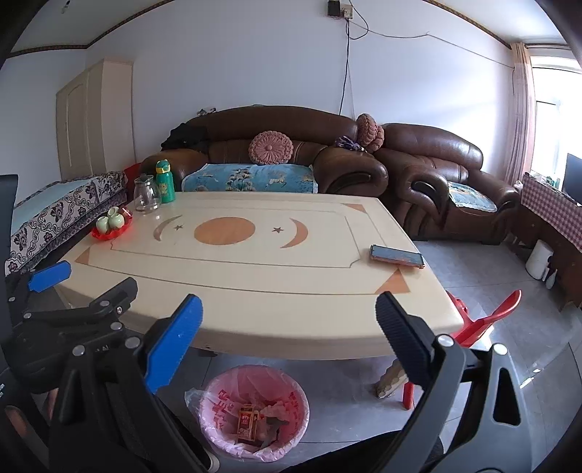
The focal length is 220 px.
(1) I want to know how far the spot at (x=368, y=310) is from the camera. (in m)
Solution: 0.440 metres
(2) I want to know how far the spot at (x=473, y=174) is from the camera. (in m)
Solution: 1.716 metres
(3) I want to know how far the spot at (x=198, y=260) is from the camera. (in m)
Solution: 0.579 metres
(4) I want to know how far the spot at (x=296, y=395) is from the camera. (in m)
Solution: 0.449 metres
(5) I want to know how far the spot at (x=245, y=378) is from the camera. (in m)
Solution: 0.500 metres
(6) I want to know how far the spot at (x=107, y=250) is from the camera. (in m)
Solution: 0.578 metres
